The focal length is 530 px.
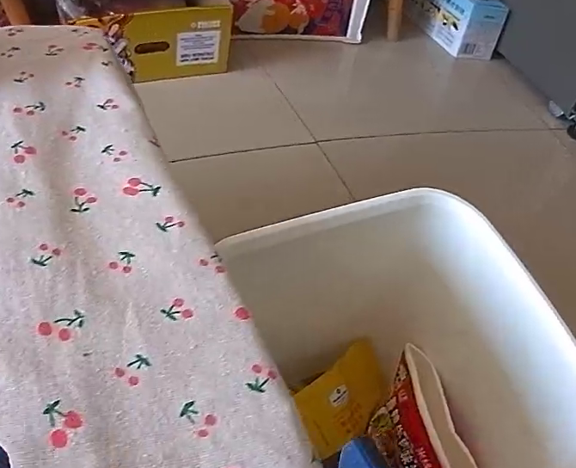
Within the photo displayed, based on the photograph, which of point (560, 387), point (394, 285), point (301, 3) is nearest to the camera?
point (560, 387)

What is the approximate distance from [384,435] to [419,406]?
2.06 inches

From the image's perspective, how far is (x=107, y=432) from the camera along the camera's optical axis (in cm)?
16.7

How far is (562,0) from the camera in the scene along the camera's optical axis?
96.3cm

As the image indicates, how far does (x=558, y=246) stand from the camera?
79.4 cm

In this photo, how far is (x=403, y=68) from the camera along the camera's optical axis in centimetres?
105.6

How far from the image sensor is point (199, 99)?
0.842m

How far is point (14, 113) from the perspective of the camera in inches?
10.59

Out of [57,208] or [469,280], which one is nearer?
[57,208]

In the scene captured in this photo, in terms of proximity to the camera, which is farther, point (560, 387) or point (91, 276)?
point (560, 387)

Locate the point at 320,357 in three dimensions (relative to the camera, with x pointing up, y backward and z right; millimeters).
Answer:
(-106, -455, 30)

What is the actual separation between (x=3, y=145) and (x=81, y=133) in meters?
0.044

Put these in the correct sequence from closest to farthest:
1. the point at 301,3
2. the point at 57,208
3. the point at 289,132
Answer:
1. the point at 57,208
2. the point at 289,132
3. the point at 301,3

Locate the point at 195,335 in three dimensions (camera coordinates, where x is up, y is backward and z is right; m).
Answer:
(-0.040, -0.203, -0.036)

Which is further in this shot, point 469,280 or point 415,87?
point 415,87

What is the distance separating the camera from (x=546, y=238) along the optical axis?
2.613 feet

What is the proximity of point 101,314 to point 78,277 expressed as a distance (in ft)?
0.070

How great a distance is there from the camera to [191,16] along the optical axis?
2.646 ft

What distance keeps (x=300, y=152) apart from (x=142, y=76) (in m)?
0.296

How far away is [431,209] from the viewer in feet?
1.212

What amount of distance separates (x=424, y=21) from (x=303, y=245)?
1.088m

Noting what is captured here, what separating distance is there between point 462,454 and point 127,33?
74.0cm

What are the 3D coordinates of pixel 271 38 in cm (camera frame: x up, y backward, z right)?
(39.8, -103.1, -2.0)
